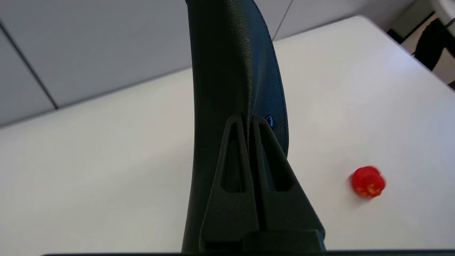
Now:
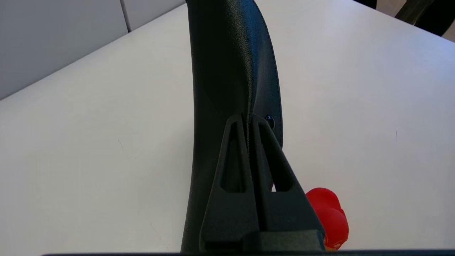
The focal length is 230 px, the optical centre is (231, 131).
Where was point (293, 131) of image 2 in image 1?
[359, 135]
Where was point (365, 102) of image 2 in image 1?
[407, 135]
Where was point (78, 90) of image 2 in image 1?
hidden
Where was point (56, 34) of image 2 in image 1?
hidden
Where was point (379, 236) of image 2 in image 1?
[395, 206]
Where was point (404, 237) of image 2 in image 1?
[408, 211]
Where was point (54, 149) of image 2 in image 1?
hidden
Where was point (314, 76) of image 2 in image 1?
[379, 108]
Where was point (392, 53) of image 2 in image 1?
[437, 110]
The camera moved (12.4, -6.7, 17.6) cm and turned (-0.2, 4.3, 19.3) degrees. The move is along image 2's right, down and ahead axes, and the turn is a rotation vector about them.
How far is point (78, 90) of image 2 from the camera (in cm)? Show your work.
Same point in image 1: hidden, so can't triangulate
Estimated depth ≈ 26.0 cm
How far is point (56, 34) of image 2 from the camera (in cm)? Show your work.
Same point in image 1: hidden, so can't triangulate
Estimated depth ≈ 25.2 cm
